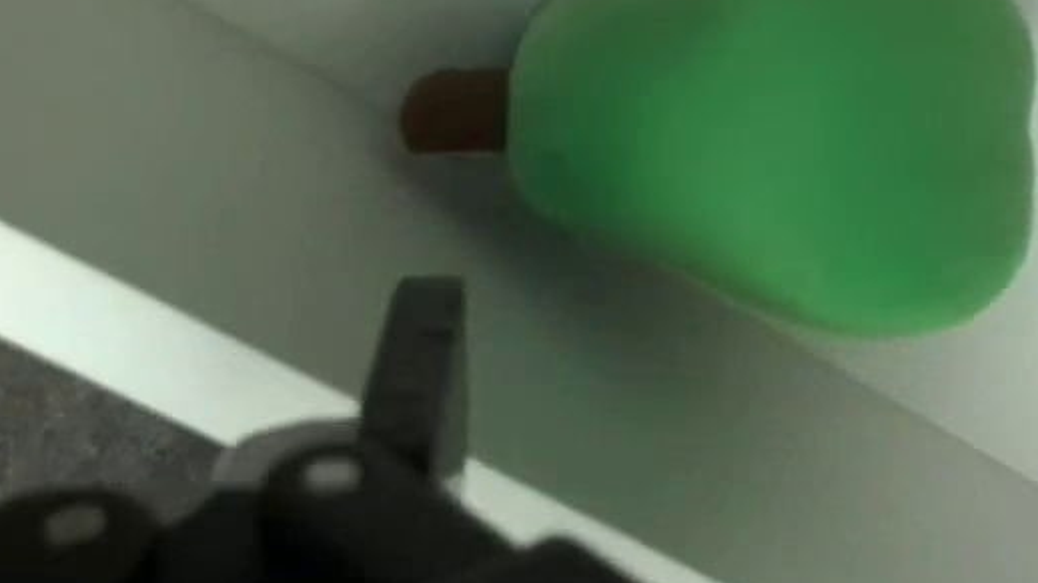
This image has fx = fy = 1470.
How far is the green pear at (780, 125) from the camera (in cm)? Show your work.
True span ≈ 7.8 cm
Opposite edges: (507, 125), (1030, 125)
Span in the image = 1030 - 507 = 523 px
Distance = focal length · true span / span in the image = 1470 · 7.8 / 523 = 21.9 cm
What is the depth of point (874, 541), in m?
0.226
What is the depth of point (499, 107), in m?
0.234
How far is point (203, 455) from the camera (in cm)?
112.2
